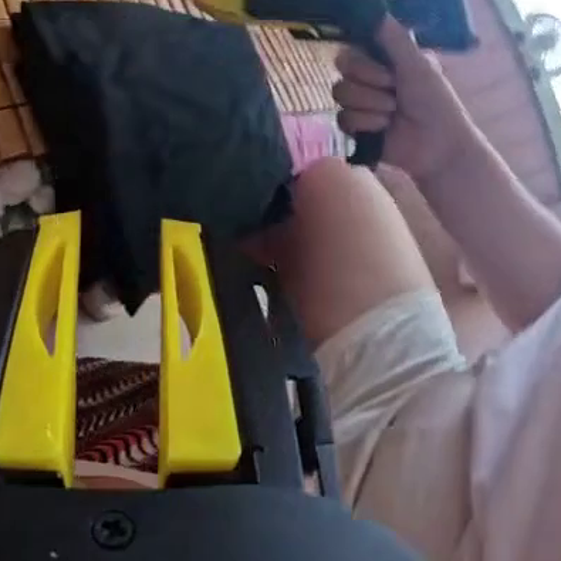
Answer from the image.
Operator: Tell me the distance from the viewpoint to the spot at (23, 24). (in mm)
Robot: 206
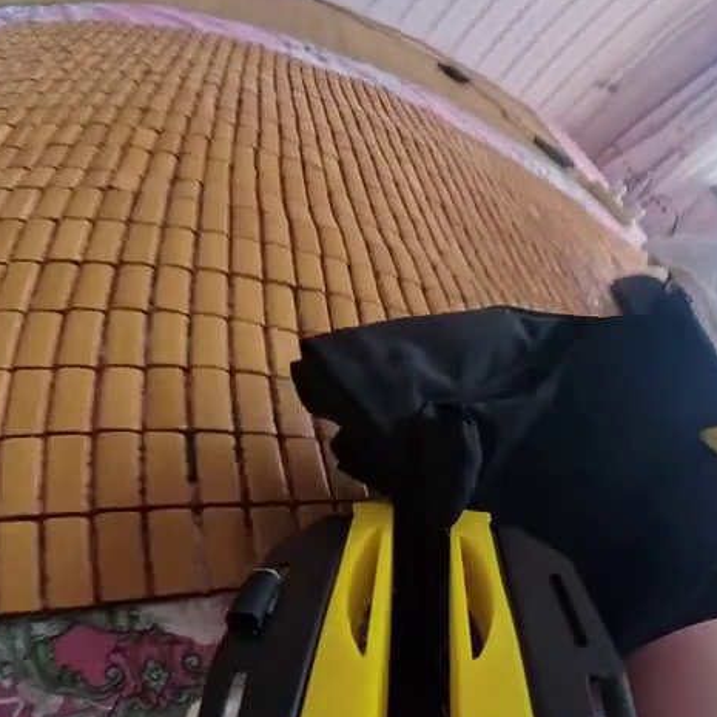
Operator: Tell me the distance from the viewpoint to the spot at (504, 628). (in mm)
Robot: 67
